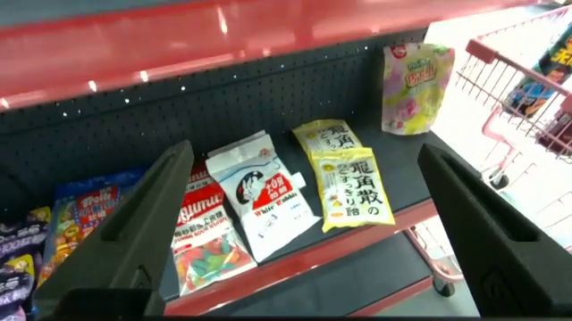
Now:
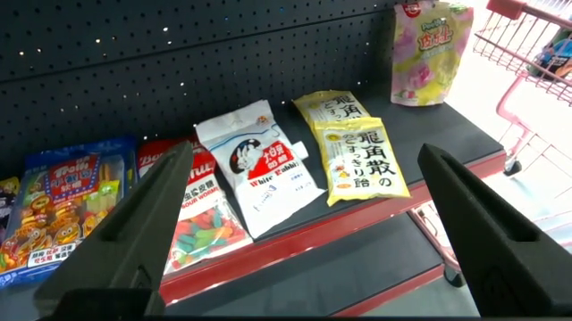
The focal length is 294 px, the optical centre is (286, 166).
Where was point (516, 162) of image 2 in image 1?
[503, 176]
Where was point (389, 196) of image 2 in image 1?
[376, 223]
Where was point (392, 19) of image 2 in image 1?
[382, 59]
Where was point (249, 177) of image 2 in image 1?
[254, 208]
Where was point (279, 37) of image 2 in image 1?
[279, 78]
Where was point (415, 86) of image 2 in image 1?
[403, 117]
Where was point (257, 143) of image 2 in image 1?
[260, 175]
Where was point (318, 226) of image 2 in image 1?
[314, 250]
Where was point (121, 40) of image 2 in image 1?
[141, 88]
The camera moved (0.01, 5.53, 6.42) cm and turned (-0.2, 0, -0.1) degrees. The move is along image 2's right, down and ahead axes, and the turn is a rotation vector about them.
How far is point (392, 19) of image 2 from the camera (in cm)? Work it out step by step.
Same point in image 1: (382, 59)
Lens distortion: small
Corrected for the turn = (382, 59) rotated by (0.2, 0, 0.1) degrees = (382, 58)
Parallax in y = 58 - 19 = 39 px
Pixels from centre = 58 - 166 = -108 px
Depth = (focal length * move down - pixels from centre * move ahead) / parallax = (294 * 5.53 - (-108) * 6.42) / 39 = (1625.82 - (-693.36)) / 39 = 2319.18 / 39 = 59.5 cm
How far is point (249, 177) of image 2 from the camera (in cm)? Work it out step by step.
Same point in image 1: (254, 208)
Lens distortion: small
Corrected for the turn = (254, 208) rotated by (0.2, 0, 0.1) degrees = (254, 207)
Parallax in y = 207 - 177 = 30 px
Pixels from centre = 207 - 166 = 41 px
Depth = (focal length * move down - pixels from centre * move ahead) / parallax = (294 * 5.53 - 41 * 6.42) / 30 = (1625.82 - 263.22) / 30 = 1362.6 / 30 = 45.4 cm
